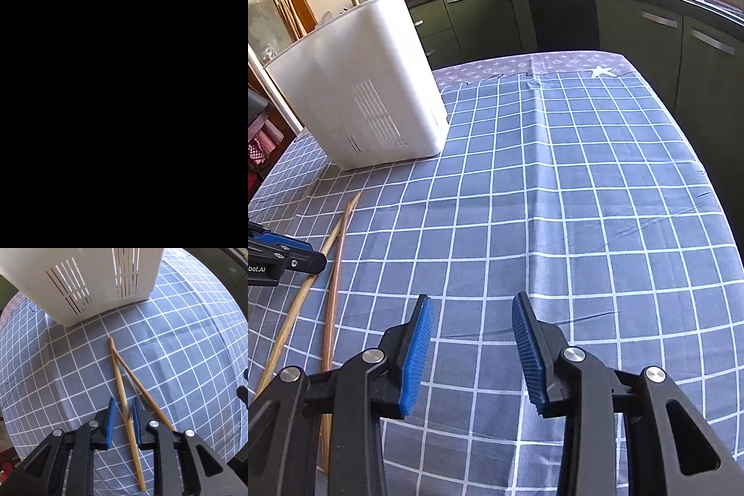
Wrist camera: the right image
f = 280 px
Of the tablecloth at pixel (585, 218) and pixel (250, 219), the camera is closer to the tablecloth at pixel (585, 218).
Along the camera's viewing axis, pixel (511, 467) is 11.0 centimeters out.
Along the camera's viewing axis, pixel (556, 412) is 6.9 centimeters out.
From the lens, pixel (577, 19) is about 79.8 centimeters away.
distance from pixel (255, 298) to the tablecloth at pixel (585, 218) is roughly 31.5 centimeters
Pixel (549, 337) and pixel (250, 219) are 42.9 centimeters apart.
